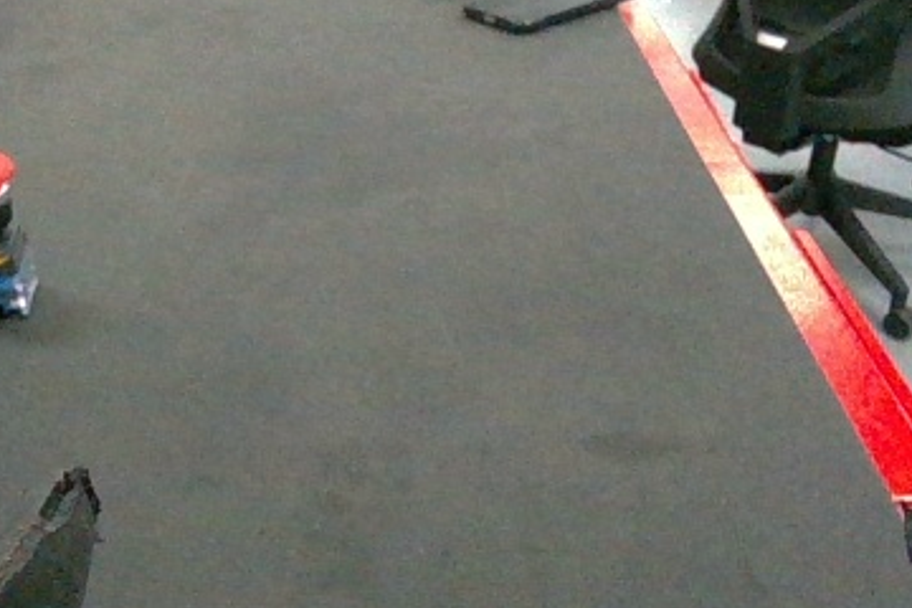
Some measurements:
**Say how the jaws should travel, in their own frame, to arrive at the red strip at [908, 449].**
right by 8.1 inches, down by 8.6 inches and forward by 10.7 inches

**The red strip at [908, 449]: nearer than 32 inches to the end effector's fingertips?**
yes

